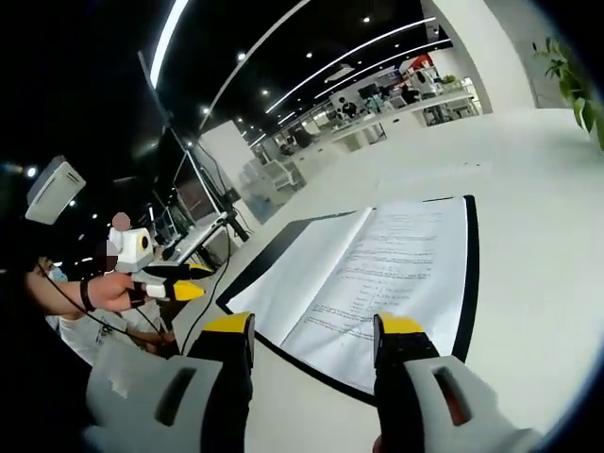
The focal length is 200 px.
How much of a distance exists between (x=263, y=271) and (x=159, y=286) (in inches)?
9.37

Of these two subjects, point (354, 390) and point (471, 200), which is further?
point (471, 200)

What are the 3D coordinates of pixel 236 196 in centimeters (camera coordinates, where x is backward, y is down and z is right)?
(-423.7, -76.8, -164.4)

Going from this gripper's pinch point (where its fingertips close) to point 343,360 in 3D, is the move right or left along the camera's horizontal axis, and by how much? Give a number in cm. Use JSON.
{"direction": "right", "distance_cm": 2.9}

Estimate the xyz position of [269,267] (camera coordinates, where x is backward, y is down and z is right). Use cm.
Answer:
(-43.1, 8.1, -8.9)

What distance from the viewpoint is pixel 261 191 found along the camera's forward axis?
152.31 inches

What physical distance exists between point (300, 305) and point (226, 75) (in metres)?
4.033

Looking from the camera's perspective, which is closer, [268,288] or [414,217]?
[414,217]

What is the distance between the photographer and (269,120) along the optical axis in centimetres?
463.6

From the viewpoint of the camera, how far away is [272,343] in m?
0.239

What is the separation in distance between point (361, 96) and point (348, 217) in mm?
5463

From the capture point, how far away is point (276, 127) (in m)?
4.736

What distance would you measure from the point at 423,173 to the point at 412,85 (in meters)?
4.423

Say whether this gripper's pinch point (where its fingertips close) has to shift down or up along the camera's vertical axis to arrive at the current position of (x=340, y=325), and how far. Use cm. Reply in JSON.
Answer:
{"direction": "down", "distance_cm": 4.3}

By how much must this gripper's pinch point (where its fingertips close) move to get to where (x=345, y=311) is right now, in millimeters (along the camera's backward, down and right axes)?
(-89, 32, 38)

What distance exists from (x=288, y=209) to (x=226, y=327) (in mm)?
678

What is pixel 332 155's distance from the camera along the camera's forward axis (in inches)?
101.14

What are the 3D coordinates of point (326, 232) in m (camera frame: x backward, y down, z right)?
(-0.418, 0.004, 0.035)

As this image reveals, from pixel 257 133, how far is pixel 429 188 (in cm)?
510.6

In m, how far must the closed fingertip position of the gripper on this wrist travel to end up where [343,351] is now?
0.079

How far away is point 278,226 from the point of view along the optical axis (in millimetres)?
640

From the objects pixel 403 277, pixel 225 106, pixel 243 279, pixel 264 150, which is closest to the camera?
pixel 403 277

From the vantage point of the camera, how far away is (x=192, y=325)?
0.382 meters

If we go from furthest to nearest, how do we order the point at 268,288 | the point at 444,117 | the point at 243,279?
1. the point at 444,117
2. the point at 243,279
3. the point at 268,288

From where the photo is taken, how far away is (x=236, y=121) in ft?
14.161

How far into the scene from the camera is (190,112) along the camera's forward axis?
9.874ft

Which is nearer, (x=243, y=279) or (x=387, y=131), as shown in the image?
(x=243, y=279)
